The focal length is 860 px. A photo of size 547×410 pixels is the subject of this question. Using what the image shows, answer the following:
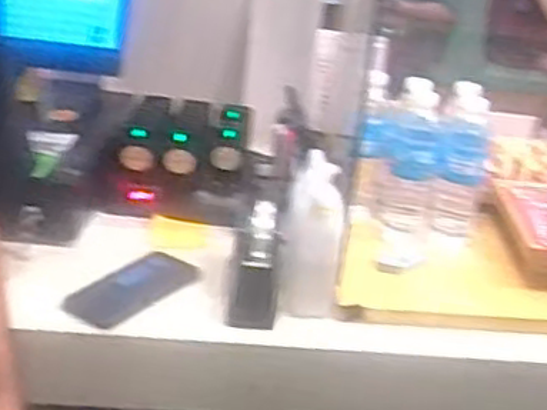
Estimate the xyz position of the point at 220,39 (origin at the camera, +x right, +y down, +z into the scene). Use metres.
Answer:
(-0.090, -0.284, 1.483)

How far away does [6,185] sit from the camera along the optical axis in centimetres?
98.6

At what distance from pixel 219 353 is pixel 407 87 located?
43.6 cm

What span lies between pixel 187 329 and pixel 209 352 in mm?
140

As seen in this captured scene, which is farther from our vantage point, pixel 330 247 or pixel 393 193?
pixel 393 193

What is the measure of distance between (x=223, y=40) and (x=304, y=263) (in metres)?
0.592

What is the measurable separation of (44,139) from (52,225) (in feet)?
0.409

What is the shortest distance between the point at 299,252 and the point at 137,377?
0.313 m

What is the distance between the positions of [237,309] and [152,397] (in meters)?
0.231

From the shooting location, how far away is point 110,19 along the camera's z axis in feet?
3.929

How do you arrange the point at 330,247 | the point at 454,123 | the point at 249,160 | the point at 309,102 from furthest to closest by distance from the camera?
the point at 309,102 > the point at 249,160 > the point at 454,123 > the point at 330,247

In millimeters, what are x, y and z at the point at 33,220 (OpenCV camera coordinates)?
(-301, 19, 1122)

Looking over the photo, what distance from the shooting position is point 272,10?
4.728ft

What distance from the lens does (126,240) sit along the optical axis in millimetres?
1156

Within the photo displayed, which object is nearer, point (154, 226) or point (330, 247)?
point (330, 247)

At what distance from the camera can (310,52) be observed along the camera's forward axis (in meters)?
1.488

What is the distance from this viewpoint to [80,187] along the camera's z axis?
120.0cm

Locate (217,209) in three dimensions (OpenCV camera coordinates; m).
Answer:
(-0.079, 0.006, 1.252)

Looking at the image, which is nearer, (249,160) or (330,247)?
(330,247)

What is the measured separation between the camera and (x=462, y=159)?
1156 millimetres

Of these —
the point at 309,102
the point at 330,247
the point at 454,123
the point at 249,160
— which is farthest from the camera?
the point at 309,102

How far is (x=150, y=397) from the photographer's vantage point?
116.0 cm

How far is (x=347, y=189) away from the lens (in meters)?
1.043
